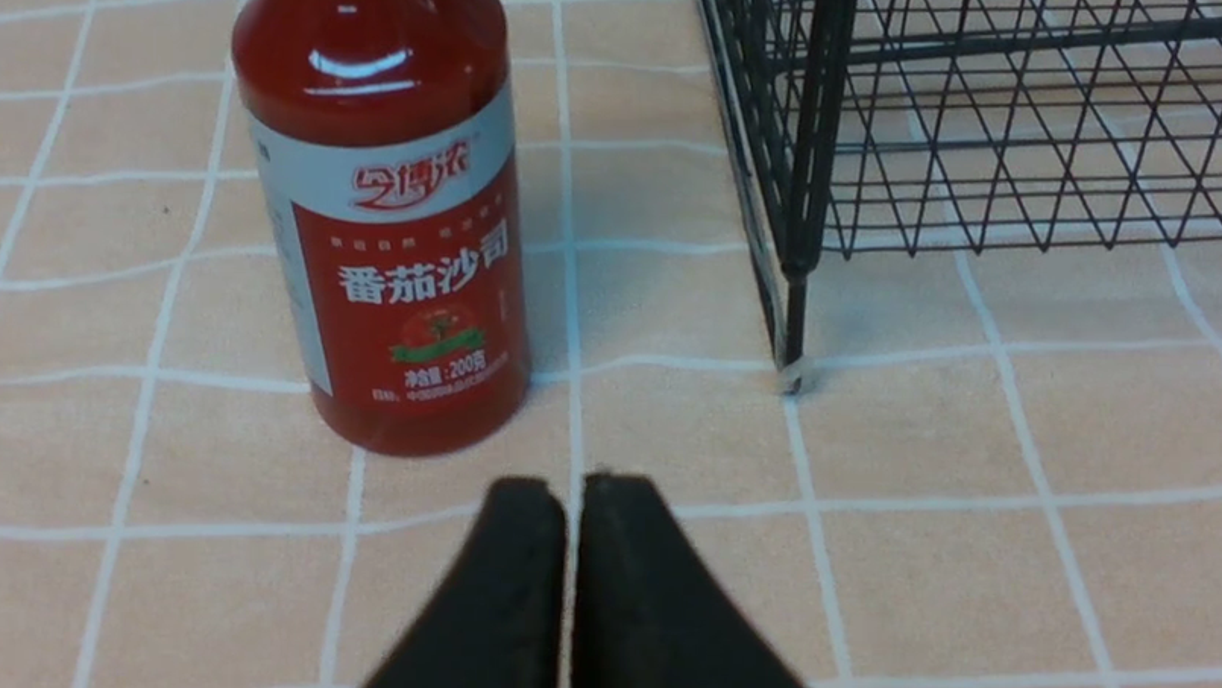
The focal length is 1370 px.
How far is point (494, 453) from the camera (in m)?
0.303
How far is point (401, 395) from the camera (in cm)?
28.6
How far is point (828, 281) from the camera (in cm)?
34.2
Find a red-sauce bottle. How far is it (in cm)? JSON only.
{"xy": [372, 49], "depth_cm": 23.4}
